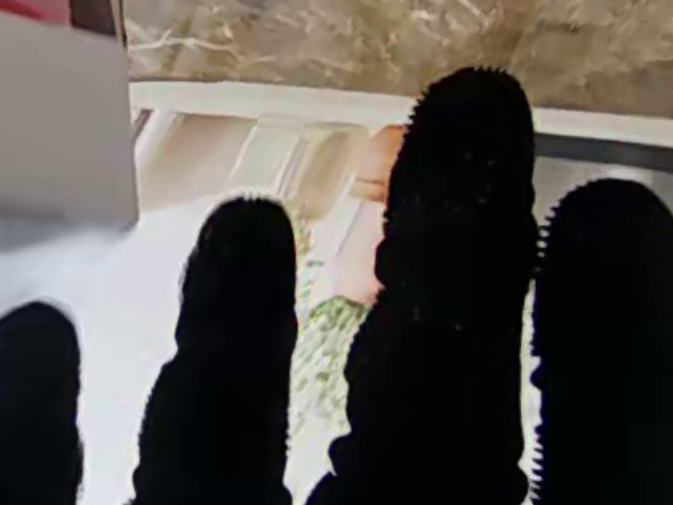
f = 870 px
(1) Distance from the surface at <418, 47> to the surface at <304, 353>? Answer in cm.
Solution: 28.1 cm
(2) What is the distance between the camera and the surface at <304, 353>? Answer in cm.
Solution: 74.1 cm
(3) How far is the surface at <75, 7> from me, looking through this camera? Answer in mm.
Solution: 138 mm
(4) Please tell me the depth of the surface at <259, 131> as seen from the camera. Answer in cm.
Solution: 87.4 cm
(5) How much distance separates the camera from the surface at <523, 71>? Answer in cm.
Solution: 56.0 cm
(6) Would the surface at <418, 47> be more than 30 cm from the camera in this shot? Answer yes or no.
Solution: yes
